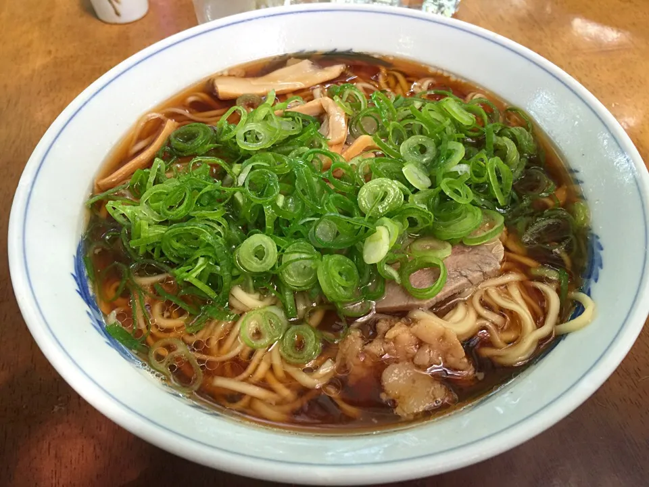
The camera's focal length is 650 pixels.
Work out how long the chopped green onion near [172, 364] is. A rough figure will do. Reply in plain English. around 2 cm
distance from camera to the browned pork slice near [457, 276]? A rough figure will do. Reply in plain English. Estimated at 21 cm.
